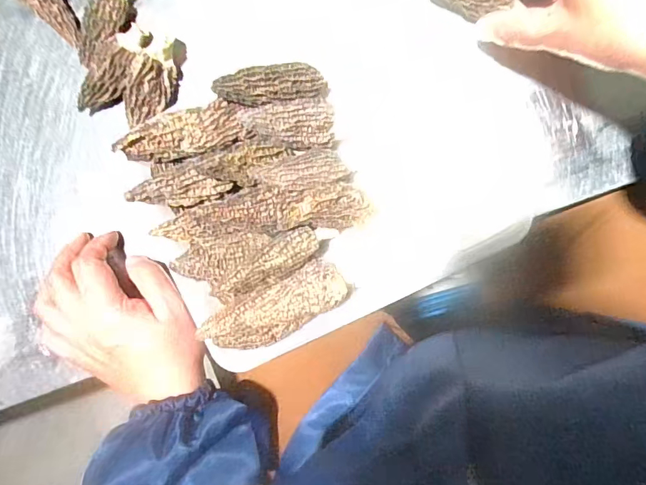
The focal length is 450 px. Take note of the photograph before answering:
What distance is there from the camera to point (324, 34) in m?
0.419

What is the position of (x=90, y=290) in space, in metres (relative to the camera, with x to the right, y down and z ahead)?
(-0.172, 0.035, 0.346)

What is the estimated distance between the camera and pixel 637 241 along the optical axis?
351mm

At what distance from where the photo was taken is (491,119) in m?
0.412

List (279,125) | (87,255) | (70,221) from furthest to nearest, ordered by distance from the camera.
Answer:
1. (70,221)
2. (87,255)
3. (279,125)

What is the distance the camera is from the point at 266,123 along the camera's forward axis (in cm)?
31.1

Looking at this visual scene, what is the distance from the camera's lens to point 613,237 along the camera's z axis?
0.360 m

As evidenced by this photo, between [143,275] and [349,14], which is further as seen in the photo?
[349,14]

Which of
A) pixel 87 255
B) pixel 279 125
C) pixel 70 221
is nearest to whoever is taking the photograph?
pixel 279 125

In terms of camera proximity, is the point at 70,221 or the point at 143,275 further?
the point at 70,221

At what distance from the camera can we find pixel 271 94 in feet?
1.039

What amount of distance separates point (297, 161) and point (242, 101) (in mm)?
56

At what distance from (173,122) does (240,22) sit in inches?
5.23

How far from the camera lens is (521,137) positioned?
1.315 ft

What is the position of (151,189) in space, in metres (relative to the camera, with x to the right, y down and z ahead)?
(-0.123, -0.039, 0.333)

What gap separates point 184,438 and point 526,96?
1.316 feet

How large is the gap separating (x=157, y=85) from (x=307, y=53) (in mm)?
139

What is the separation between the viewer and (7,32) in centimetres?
40.5

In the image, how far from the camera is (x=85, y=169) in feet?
1.339

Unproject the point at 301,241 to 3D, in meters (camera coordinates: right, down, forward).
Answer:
(-0.014, -0.001, 0.317)

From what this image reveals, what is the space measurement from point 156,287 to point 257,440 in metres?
0.148

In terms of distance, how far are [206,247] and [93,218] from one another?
0.141 metres

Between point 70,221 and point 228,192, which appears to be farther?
point 70,221
